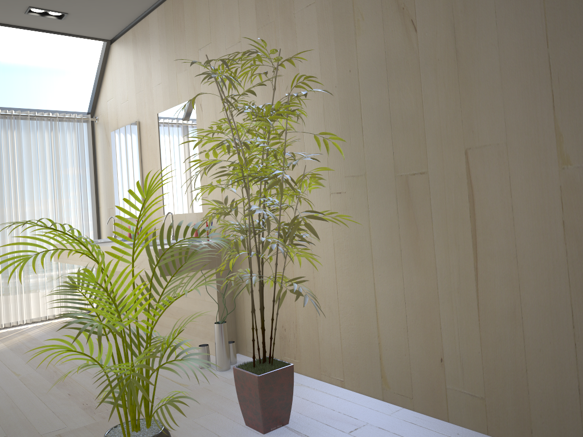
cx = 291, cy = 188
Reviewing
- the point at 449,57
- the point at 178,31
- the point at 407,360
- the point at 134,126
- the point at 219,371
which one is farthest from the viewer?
the point at 134,126

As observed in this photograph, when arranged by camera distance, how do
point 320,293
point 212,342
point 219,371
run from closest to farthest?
1. point 320,293
2. point 219,371
3. point 212,342

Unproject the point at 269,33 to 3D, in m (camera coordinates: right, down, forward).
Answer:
(-0.13, -0.94, 3.06)

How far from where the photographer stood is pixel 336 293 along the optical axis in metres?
2.69

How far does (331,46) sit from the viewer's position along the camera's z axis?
105 inches

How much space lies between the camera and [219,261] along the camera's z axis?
341 cm

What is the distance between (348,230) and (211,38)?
183cm

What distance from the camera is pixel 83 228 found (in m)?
5.30

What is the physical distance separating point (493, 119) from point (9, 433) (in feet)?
8.55

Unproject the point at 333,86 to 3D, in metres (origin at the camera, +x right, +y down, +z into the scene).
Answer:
(0.22, -0.54, 2.66)

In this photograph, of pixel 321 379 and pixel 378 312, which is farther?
pixel 321 379

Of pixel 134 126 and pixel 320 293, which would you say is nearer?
pixel 320 293

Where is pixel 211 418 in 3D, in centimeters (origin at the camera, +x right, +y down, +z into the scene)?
(-38, 110, 240)

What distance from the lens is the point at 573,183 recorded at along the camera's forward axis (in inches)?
69.5

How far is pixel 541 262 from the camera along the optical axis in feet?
6.10

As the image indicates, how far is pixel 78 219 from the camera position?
5.27 metres

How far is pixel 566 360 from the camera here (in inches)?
71.0

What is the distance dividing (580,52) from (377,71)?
909 millimetres

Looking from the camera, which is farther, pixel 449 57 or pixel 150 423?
pixel 449 57

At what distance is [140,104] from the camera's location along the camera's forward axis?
4.54 metres

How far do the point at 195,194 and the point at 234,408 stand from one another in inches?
69.0

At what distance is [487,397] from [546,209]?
809mm

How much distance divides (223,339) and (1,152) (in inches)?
125
